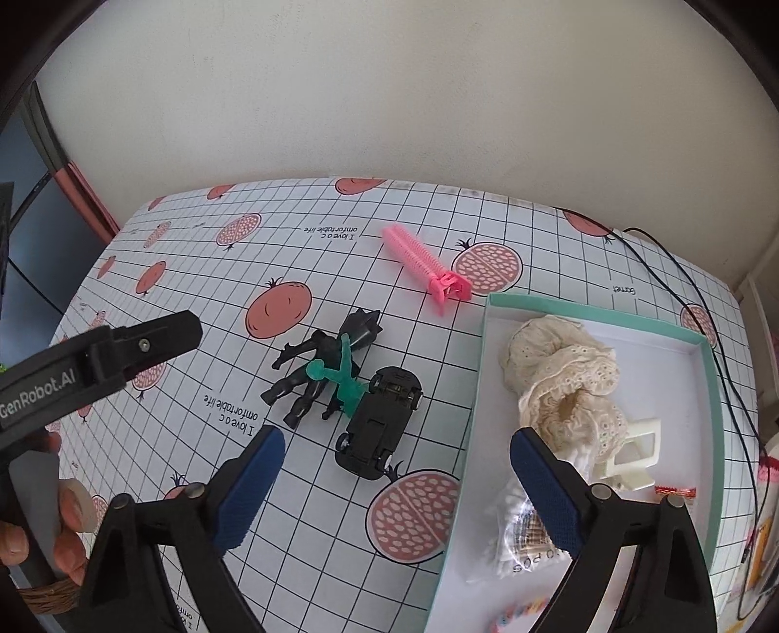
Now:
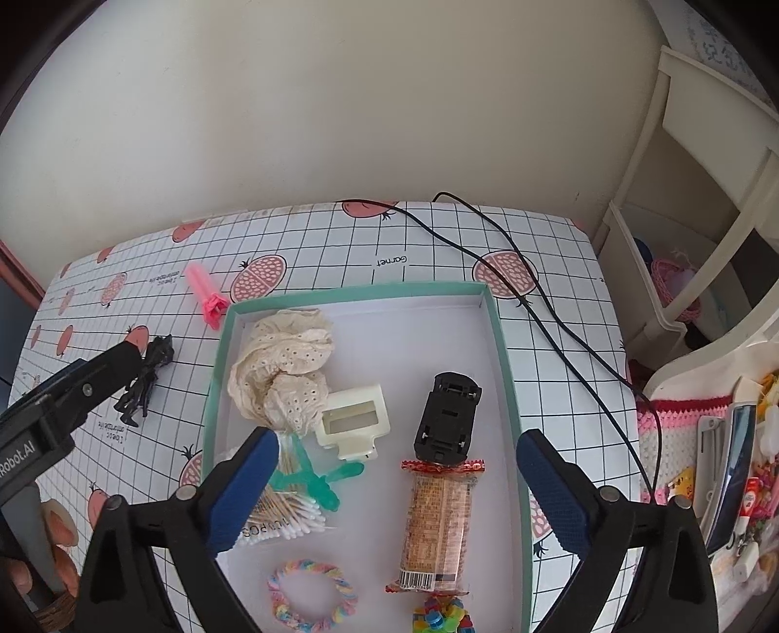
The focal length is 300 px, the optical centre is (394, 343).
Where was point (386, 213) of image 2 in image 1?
[607, 237]
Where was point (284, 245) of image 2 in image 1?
[511, 237]
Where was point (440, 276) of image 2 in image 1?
[661, 317]
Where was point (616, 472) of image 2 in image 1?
[743, 510]
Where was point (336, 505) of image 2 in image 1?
hidden
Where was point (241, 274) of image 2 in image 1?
[462, 255]
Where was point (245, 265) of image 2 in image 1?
[465, 245]
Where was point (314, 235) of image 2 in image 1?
[544, 237]
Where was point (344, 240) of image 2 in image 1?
[577, 253]
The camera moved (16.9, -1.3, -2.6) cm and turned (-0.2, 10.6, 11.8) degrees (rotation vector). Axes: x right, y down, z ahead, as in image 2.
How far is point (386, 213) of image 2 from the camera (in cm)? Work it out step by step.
Match in image 1: (607, 237)
Lens distortion: too large to triangulate
Depth ≈ 32.5 cm
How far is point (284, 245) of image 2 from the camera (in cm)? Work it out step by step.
Match in image 1: (511, 237)
Lens distortion: too large to triangulate
Depth ≈ 31.7 cm
